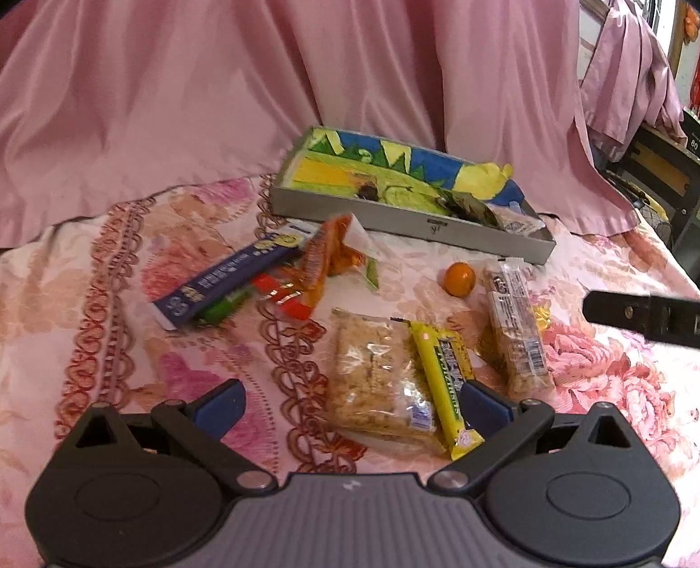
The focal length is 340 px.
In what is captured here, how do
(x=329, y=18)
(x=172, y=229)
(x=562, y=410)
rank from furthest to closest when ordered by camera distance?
1. (x=329, y=18)
2. (x=172, y=229)
3. (x=562, y=410)

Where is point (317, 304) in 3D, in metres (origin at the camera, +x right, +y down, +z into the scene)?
(-0.026, 0.016, 0.262)

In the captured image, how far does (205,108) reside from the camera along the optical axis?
1.447 ft

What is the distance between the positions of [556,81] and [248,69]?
1.894ft

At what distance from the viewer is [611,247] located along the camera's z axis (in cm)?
45.5

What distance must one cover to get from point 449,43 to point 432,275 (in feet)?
1.32

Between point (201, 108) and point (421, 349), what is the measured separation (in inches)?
18.86

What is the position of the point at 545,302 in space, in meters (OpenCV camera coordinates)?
(0.223, 0.018, 0.334)

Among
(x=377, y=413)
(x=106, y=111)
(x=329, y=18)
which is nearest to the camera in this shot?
(x=377, y=413)

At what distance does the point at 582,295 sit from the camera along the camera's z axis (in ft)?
1.18

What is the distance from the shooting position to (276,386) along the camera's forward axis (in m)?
0.22

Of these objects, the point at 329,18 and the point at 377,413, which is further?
the point at 329,18

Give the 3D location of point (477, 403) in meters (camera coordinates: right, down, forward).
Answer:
(0.048, 0.045, 0.114)

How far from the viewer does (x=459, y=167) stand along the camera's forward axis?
1.829 ft

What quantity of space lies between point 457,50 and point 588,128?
1.956ft

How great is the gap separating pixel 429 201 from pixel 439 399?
1.068 ft

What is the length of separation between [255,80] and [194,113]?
0.12 meters

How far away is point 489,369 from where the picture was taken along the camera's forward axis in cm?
26.0

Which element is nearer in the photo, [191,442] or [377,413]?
[191,442]

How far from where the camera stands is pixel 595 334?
0.31 m

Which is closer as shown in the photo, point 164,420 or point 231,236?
point 164,420

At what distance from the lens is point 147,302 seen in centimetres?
23.8

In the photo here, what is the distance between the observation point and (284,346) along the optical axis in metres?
0.25
